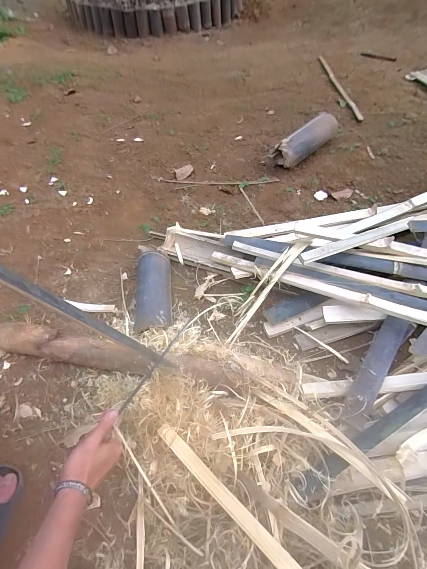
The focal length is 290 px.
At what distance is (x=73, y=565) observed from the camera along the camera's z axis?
0.460 meters

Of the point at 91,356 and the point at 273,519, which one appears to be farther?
the point at 91,356

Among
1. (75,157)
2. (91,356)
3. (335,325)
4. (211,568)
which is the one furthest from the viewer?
(75,157)

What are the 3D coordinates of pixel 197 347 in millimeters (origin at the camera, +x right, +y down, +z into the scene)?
(-38, 144, 656)

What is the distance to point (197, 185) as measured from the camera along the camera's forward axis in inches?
42.66

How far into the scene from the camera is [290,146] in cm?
105.5

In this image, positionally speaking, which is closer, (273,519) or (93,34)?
(273,519)

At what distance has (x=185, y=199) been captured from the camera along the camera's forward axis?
1037 millimetres

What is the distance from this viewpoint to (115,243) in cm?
91.4

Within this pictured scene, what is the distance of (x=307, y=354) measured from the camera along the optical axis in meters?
0.696

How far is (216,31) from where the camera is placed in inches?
82.88

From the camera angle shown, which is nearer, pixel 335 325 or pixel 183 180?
pixel 335 325

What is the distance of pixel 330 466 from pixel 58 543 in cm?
40.9

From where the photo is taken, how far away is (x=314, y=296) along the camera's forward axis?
740 millimetres

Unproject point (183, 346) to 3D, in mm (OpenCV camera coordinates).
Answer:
(-67, 138, 644)

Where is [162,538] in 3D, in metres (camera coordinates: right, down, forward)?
(-0.085, 0.420, 0.475)

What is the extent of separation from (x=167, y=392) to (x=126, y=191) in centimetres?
76.8

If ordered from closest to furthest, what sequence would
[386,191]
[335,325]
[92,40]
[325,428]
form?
[325,428]
[335,325]
[386,191]
[92,40]

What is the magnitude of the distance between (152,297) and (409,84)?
182.9 centimetres

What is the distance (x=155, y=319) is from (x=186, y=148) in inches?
34.42

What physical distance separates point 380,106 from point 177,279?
1.383 m

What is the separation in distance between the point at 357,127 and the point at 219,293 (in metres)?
1.064

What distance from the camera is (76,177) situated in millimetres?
1111
